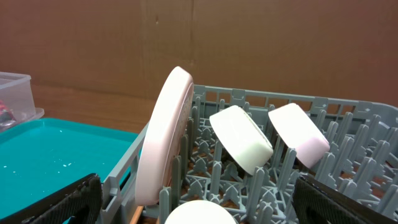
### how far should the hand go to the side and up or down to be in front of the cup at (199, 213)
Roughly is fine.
right by 0 centimetres, down by 7 centimetres

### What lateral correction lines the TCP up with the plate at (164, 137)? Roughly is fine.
left by 3 centimetres

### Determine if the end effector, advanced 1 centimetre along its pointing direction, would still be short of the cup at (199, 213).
yes

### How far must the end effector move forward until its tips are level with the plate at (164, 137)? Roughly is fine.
approximately 9 centimetres

